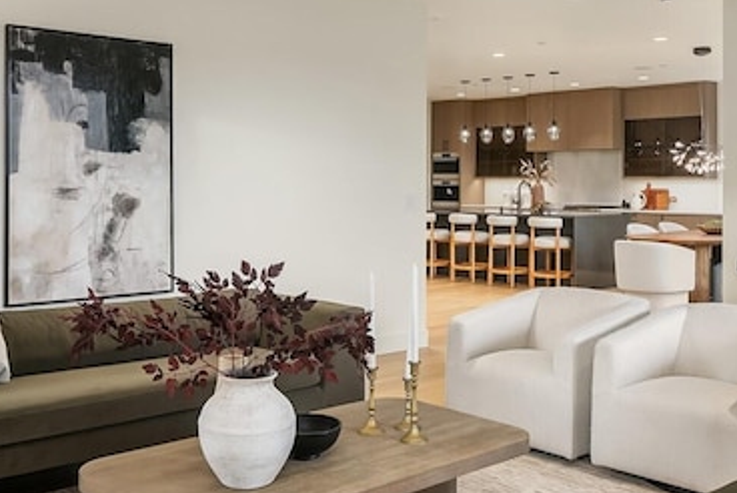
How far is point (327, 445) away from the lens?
2893 millimetres

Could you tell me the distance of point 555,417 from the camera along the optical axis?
4.16m

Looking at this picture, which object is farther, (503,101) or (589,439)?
(503,101)

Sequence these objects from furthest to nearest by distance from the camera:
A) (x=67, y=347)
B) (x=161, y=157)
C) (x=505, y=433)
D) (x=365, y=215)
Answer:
(x=365, y=215), (x=161, y=157), (x=67, y=347), (x=505, y=433)

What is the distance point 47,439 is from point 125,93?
7.34ft

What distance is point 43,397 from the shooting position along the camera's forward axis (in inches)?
139

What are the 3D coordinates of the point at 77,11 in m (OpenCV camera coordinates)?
(-1.55, -1.25, 4.97)

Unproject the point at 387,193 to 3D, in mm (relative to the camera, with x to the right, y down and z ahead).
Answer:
(137, -380, 6698)

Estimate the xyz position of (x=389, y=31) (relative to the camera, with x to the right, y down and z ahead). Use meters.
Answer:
(0.15, -1.53, 6.67)

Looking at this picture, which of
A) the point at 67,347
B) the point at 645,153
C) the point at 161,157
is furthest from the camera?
the point at 645,153

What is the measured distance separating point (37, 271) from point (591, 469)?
2.89 m

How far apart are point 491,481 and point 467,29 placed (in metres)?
4.86

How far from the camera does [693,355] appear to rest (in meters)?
4.17

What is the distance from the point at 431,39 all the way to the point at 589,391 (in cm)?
499

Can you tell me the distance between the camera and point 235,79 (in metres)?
5.70

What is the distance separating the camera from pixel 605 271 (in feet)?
36.7

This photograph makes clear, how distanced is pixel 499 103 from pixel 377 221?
8.09 metres

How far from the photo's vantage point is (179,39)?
5.41m

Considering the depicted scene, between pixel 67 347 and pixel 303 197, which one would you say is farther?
pixel 303 197

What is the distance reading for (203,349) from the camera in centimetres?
260

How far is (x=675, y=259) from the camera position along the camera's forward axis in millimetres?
7267

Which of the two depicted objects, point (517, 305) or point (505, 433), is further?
point (517, 305)

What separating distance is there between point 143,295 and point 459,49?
489cm
